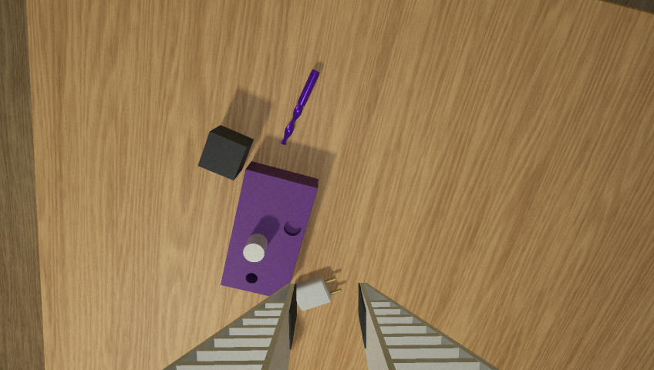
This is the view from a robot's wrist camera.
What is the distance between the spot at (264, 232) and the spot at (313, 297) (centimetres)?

Around 11.7 cm.

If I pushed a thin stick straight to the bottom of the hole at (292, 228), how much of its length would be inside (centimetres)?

Around 0.7 cm.

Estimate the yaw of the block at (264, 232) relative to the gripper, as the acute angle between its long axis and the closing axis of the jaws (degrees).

Around 74 degrees.

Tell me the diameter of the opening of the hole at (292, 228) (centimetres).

Around 2.0 cm.

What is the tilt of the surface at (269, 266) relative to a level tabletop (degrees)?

Around 0 degrees.

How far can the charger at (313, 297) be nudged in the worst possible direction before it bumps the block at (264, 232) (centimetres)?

Around 0.6 cm.

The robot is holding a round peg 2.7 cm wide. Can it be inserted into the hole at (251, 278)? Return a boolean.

False

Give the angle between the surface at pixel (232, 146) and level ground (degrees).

Around 1 degree.

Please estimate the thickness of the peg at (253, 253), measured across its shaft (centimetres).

Around 2.3 cm.

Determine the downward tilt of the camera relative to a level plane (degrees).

Around 71 degrees.

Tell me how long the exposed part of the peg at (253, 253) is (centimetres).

Around 2.5 cm.

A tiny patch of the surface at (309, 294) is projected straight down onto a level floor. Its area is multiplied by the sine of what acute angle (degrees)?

Around 90 degrees.

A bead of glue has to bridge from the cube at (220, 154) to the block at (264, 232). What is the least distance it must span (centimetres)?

Around 0.6 cm.

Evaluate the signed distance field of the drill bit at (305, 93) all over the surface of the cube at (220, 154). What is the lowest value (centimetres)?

Around 3.1 cm.

